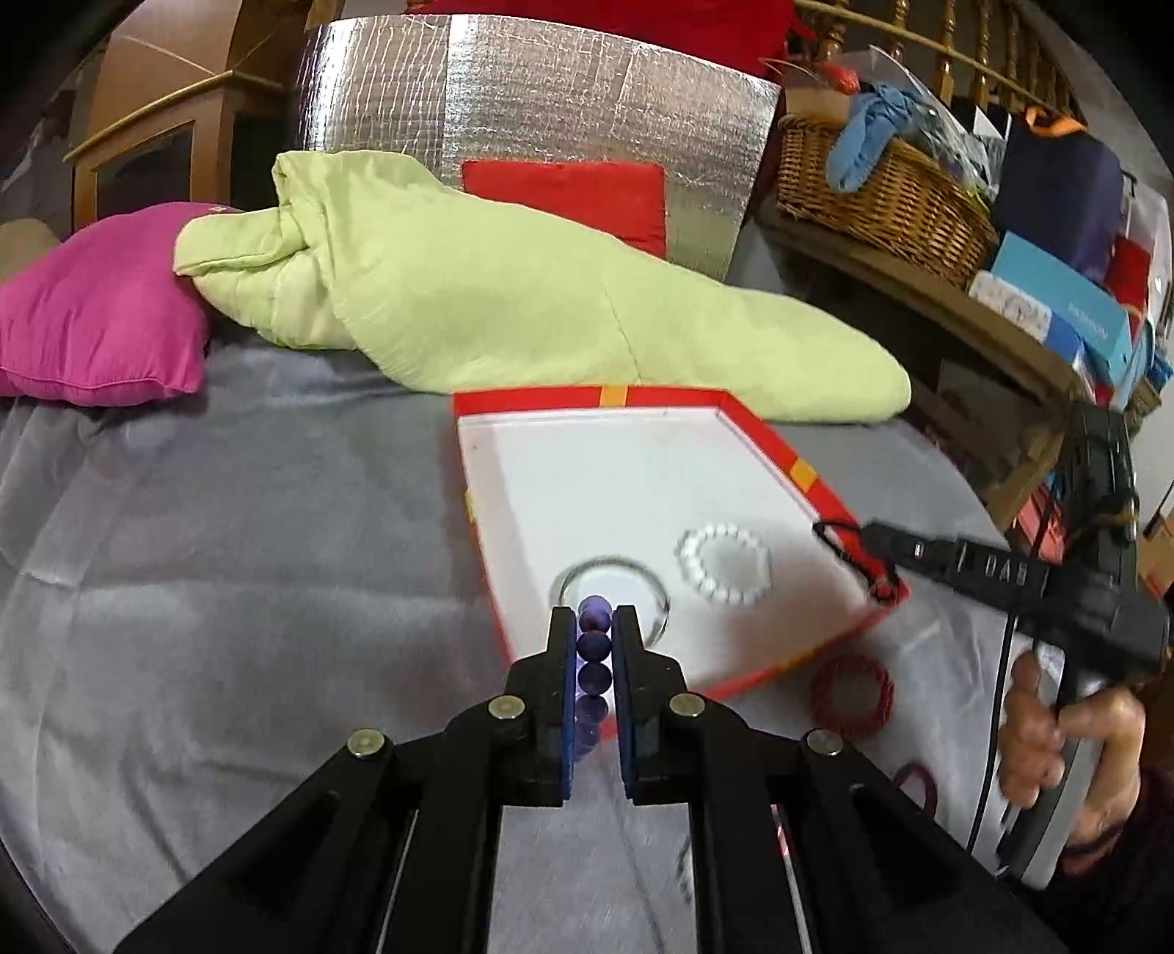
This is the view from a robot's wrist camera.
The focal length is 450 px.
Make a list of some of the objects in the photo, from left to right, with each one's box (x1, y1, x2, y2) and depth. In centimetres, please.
1. light green blanket: [175, 151, 910, 421]; 32.5 cm
2. red cushion: [462, 160, 666, 258]; 74.5 cm
3. silver bangle bracelet: [553, 556, 670, 648]; 23.6 cm

